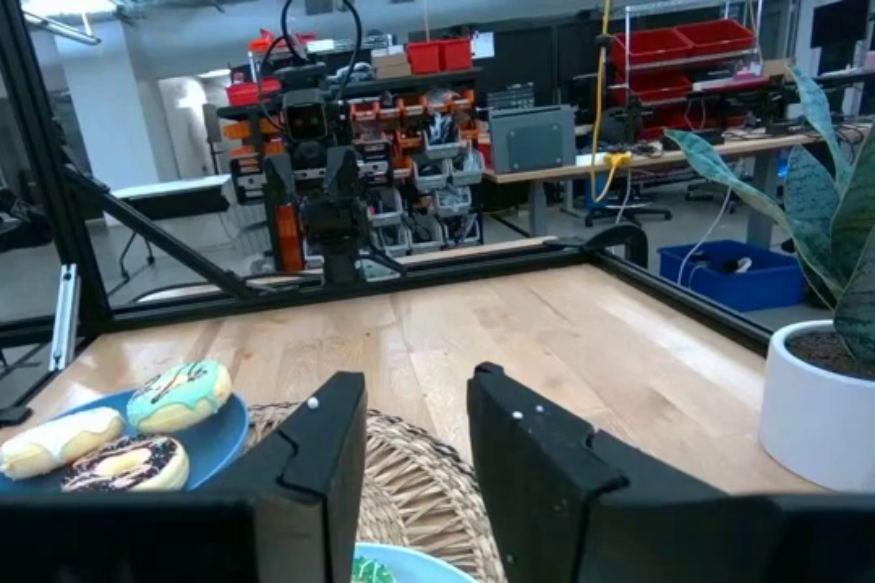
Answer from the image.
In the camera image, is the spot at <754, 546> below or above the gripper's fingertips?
below
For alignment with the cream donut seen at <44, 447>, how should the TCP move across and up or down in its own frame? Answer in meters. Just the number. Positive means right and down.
(-0.238, 0.172)
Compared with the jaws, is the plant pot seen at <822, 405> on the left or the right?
right
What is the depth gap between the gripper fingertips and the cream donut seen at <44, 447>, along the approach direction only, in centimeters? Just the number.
20.9
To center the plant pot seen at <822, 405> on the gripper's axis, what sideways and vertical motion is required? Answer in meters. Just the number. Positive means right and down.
(0.253, 0.110)
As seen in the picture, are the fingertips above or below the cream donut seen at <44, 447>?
above
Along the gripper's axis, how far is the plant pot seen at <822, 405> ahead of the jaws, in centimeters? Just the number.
16.6
